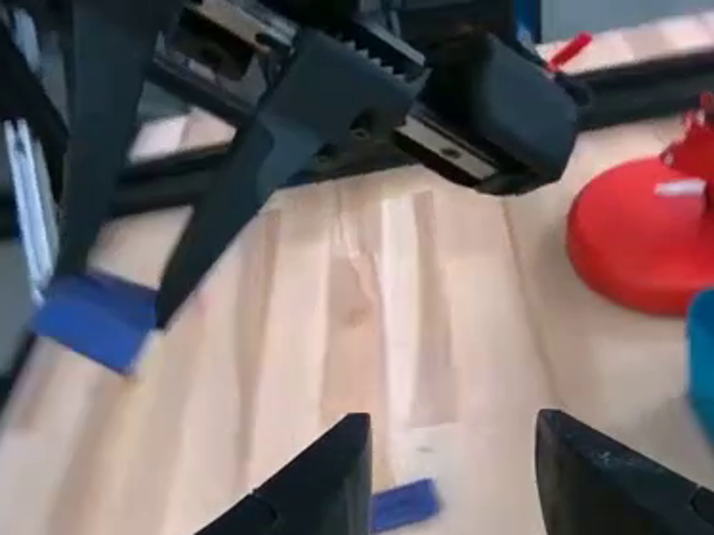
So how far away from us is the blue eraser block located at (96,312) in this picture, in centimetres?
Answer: 12.6 centimetres
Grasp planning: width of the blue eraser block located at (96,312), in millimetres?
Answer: 23 millimetres
